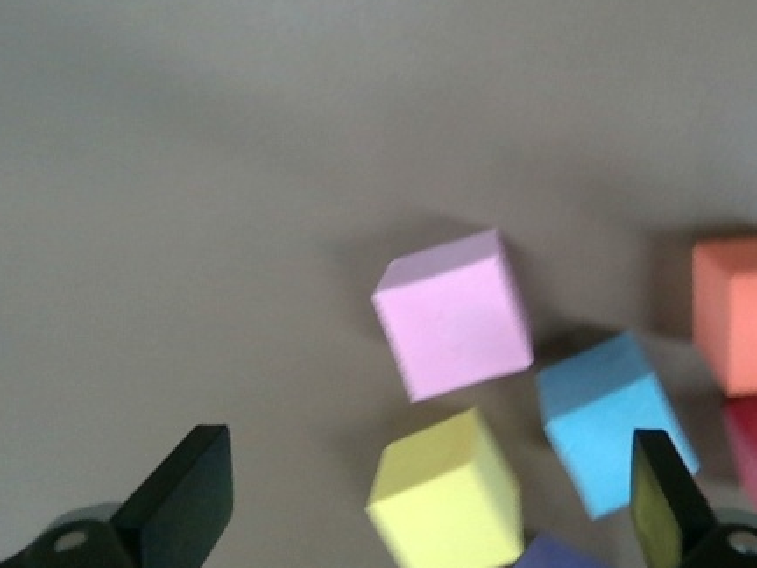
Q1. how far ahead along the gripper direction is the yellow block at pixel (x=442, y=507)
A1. 18.3 cm

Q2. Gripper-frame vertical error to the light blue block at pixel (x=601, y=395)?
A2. 4.9 cm down

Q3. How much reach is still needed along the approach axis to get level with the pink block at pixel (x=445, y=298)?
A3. 16.9 cm

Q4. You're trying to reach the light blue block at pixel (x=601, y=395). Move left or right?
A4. right

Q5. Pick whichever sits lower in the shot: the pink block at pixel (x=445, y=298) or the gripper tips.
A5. the gripper tips

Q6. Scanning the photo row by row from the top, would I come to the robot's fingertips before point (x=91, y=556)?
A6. yes

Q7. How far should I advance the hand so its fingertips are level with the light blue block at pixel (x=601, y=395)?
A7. 17.8 cm

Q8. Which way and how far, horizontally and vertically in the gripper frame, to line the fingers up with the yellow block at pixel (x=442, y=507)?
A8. 0.6 cm left; 11.1 cm down

